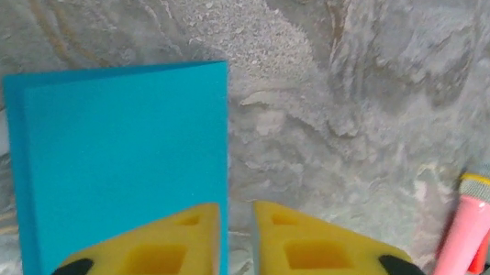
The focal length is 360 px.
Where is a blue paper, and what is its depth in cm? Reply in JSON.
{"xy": [118, 148], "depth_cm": 13.8}
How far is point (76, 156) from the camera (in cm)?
12.7
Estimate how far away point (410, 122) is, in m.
0.328
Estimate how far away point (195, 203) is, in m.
0.167
